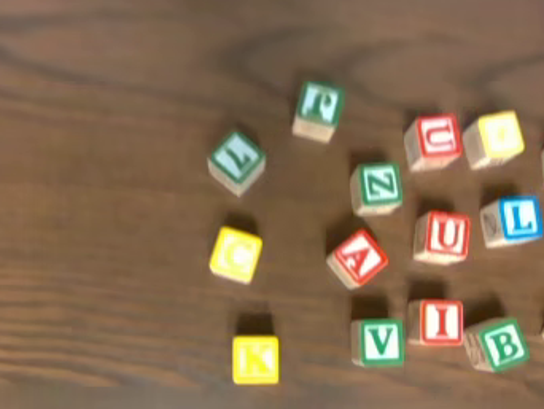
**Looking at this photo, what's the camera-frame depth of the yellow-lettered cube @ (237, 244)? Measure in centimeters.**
~35 centimeters

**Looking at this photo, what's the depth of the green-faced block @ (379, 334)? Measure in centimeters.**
~35 centimeters

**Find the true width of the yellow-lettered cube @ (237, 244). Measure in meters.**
~0.03 meters

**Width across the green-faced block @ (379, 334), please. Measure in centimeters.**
~4 centimeters

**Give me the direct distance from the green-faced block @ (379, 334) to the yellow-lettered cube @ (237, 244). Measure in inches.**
~5 inches

